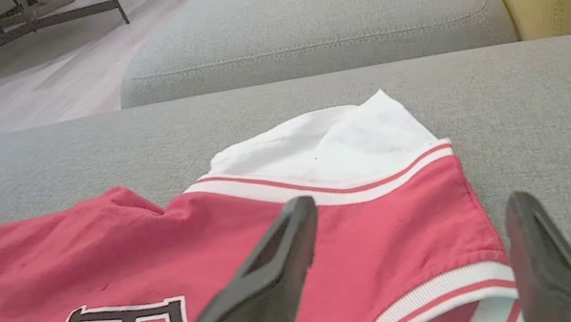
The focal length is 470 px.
Estimate the distance between the camera and point <124, 273>. -> 10.3 inches.
Say whether point <190, 231> is located less than 7 inches from the camera that shot this. Return a boolean. -> False
Does point <543, 74> appear deeper in the image than point <239, 14>? Return a boolean. -> False
